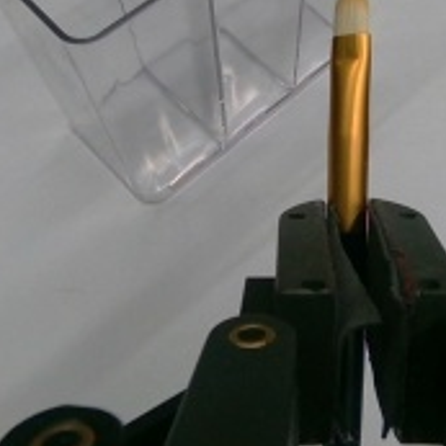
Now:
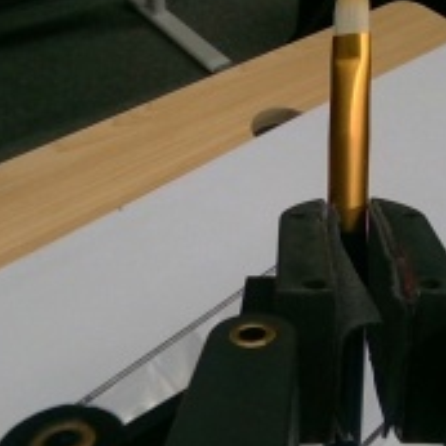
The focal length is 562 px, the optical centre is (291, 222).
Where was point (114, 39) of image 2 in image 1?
out of view
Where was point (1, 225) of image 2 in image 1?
out of view
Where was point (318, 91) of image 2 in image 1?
out of view
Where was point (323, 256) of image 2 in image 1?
on the gripper
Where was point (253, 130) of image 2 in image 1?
out of view
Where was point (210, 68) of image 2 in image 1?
out of view
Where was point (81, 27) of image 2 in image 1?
out of view
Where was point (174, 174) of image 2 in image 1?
out of view
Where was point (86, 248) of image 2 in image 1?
out of view
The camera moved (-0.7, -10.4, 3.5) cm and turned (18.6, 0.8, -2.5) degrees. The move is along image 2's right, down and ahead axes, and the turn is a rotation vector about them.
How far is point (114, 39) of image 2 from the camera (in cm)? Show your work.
Match in image 1: out of view, so can't triangulate
Depth ≈ 164.0 cm
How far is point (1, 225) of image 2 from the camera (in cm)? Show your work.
Match in image 1: out of view, so can't triangulate
Depth ≈ 34.3 cm
